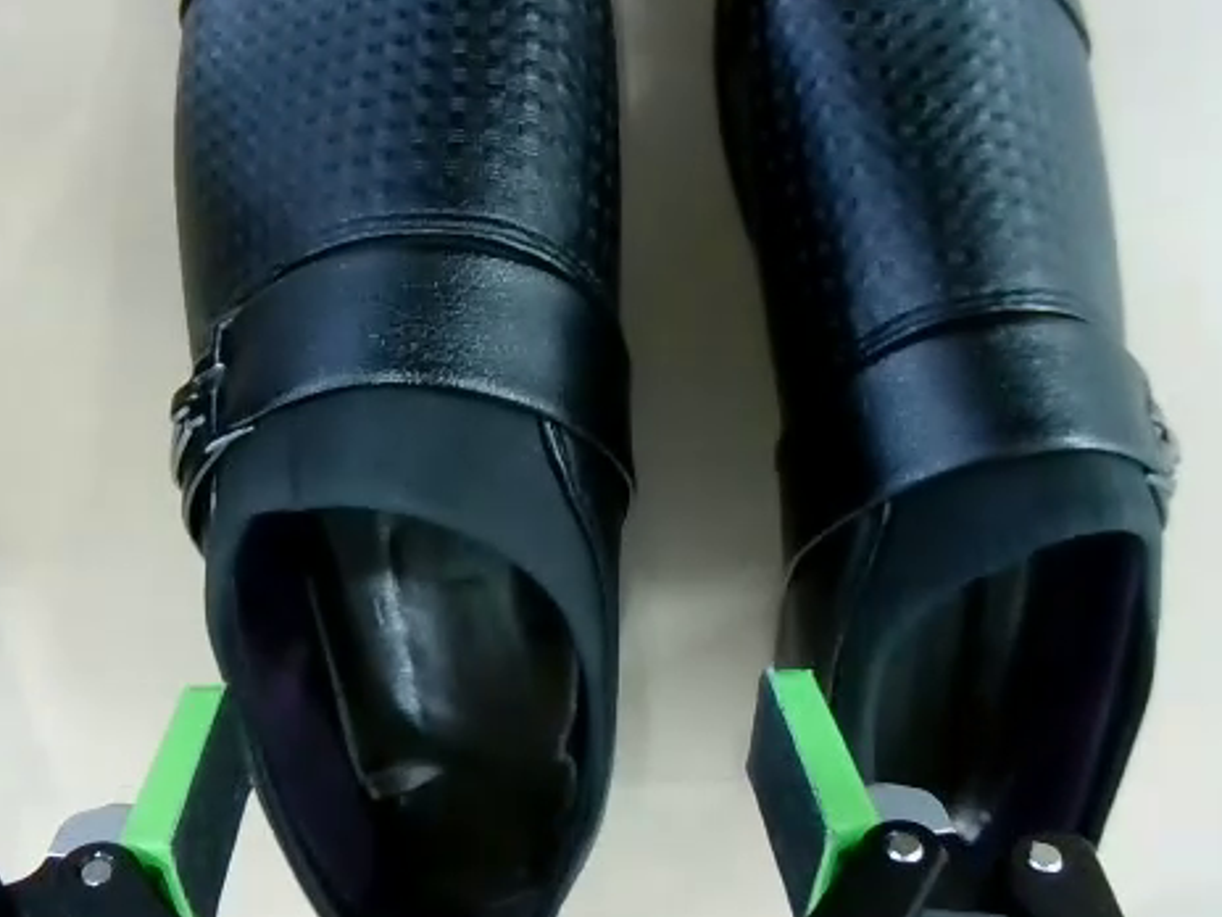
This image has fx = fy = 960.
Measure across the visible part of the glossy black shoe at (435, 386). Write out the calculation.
True size ≈ 7.1 cm
Opposite edges: (188, 386), (625, 386)
Size in the image = 625 − 188 = 437 px
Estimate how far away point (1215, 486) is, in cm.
21.8
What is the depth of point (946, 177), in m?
0.145
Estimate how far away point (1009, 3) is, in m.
0.148
